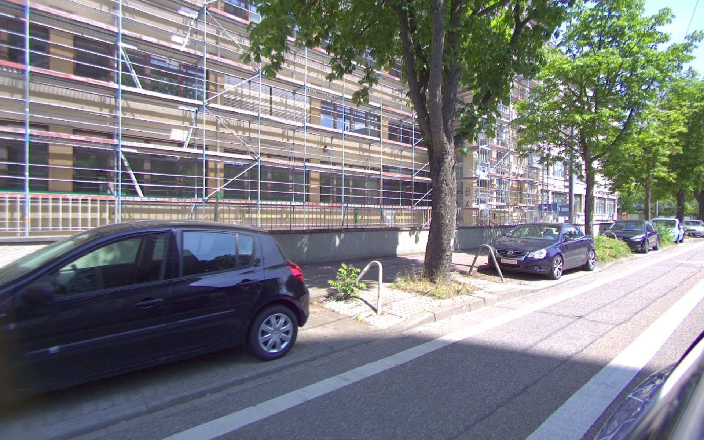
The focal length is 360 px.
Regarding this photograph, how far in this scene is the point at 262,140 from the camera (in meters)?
19.0

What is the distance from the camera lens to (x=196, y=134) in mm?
16617

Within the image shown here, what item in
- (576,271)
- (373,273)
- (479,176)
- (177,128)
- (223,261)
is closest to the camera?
(223,261)

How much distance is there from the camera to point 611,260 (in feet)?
40.3

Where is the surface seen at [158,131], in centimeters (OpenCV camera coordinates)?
(-816, -353, 1575)

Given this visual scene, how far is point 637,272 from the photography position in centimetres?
1005

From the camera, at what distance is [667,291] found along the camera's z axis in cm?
736

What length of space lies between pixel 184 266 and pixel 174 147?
42.6ft

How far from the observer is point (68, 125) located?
1376 centimetres

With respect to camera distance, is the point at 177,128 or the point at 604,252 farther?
the point at 177,128

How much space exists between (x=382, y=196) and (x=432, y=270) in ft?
50.2

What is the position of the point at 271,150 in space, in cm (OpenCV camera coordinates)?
(-403, -334, 1926)

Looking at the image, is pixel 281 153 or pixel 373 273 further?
pixel 281 153

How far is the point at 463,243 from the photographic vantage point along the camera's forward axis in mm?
15043

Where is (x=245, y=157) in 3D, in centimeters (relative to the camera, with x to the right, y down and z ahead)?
(-469, -260, 1683)

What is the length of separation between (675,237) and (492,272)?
18390 mm

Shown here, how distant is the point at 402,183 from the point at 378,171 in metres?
2.14

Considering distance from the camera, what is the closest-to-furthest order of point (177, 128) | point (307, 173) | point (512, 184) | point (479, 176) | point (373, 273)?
point (373, 273), point (177, 128), point (307, 173), point (479, 176), point (512, 184)

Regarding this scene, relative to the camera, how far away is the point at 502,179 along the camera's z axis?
2775 cm

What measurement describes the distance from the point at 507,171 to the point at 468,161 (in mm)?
5457

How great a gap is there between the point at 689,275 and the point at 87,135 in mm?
20558

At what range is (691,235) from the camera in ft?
87.6

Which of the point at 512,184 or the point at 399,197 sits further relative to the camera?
the point at 512,184
